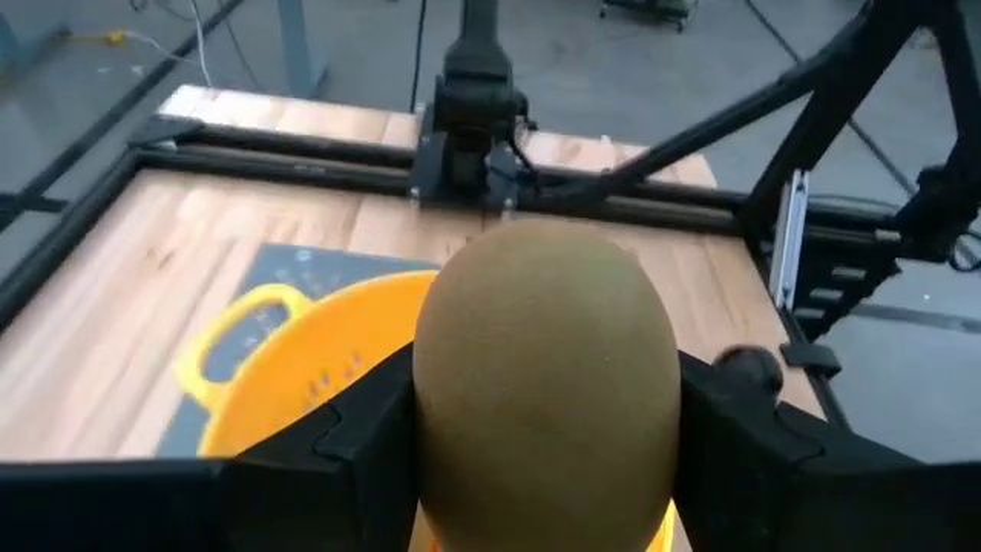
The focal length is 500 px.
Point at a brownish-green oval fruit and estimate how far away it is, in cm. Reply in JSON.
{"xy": [547, 382], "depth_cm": 7.2}
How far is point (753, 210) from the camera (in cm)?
59.7
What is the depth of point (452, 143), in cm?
54.4
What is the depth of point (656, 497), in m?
0.08
